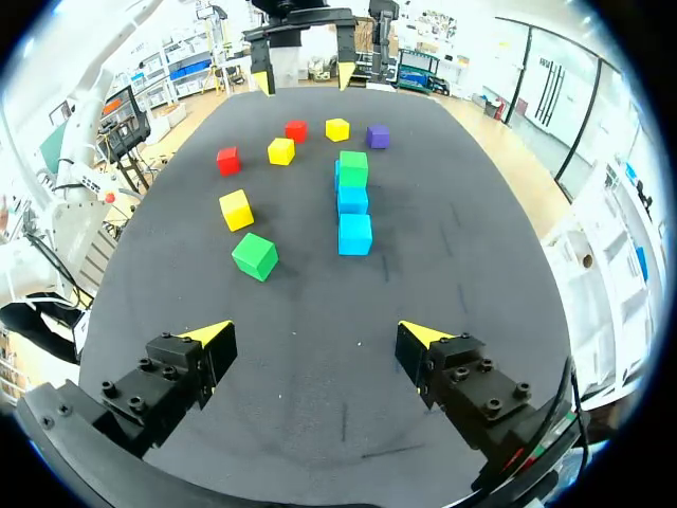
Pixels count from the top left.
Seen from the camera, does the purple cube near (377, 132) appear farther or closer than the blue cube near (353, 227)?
farther

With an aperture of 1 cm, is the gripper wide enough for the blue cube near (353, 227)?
no

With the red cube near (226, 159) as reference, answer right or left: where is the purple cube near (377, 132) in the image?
right

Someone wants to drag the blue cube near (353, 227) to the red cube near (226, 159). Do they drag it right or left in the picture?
left

